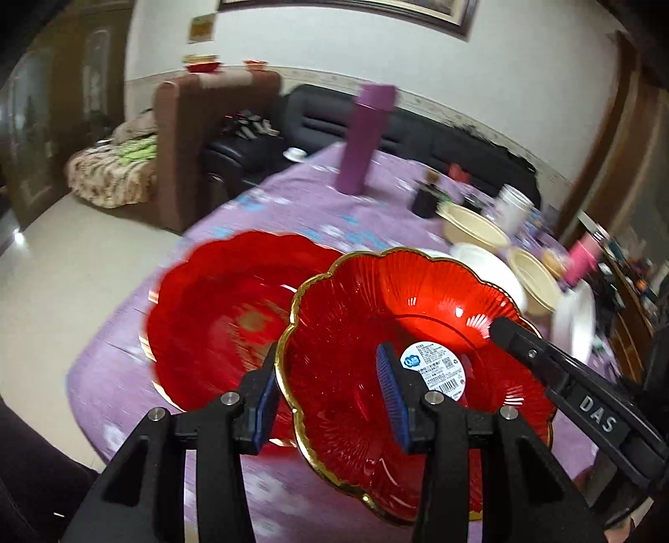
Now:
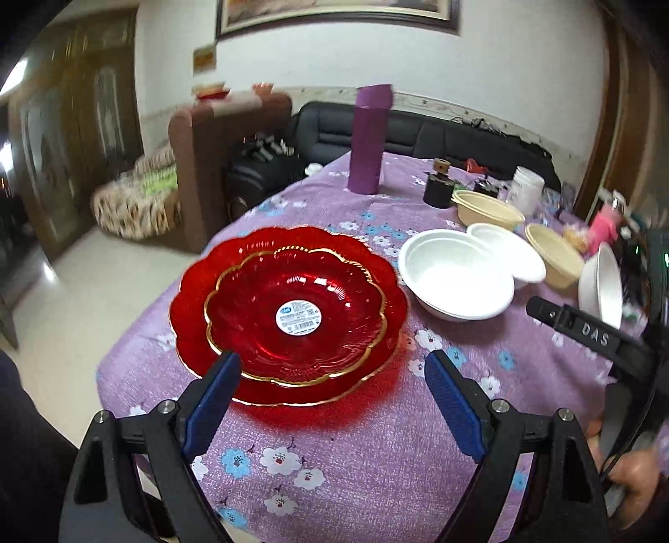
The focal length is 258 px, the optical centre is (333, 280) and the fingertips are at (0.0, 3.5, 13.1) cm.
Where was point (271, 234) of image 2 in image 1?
[257, 240]
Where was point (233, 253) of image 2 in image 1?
[215, 258]
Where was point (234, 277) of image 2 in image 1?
[214, 285]
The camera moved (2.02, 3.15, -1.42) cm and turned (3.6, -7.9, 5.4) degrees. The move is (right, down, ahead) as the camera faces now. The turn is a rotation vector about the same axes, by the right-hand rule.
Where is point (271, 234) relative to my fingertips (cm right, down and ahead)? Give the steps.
Same point in image 1: (257, 240)
Lens distortion: small
Without the rotation = (257, 240) rotated by (-3.6, 7.9, -5.4) degrees = (292, 263)
Disparity in y = 263 − 234 = 29 px
Pixels from centre = 263 − 280 = -17 px
Depth = (focal length × move down − pixels from centre × move ahead) ÷ disparity = (258 × 3.15 − (-17) × (-1.42)) ÷ 29 = (812.7 − 24.14) ÷ 29 = 788.56 ÷ 29 = 27.2 cm
Right of the camera ≈ -6.8 cm
Down from the camera ≈ -5.0 cm
From the fingertips = (right, down, depth) − fingertips = (-6.8, -5.0, 27.2) − (0.0, 3.5, 13.1) = (-6.8, -8.5, 14.1) cm
Between the fingers? no
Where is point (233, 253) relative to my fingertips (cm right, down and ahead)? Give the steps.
Same point in image 1: (215, 258)
Lens distortion: small
Without the rotation = (215, 258) rotated by (-3.6, 7.9, -5.4) degrees = (255, 284)
Disparity in y = 284 − 253 = 31 px
Pixels from centre = 284 − 280 = 4 px
Depth = (focal length × move down − pixels from centre × move ahead) ÷ disparity = (258 × 3.15 − 4 × (-1.42)) ÷ 31 = (812.7 − (-5.68)) ÷ 31 = 818.38 ÷ 31 = 26.4 cm
Right of the camera ≈ -11.0 cm
Down from the camera ≈ -3.0 cm
From the fingertips = (right, down, depth) − fingertips = (-11.0, -3.0, 26.4) − (0.0, 3.5, 13.1) = (-11.0, -6.5, 13.3) cm
Between the fingers? no
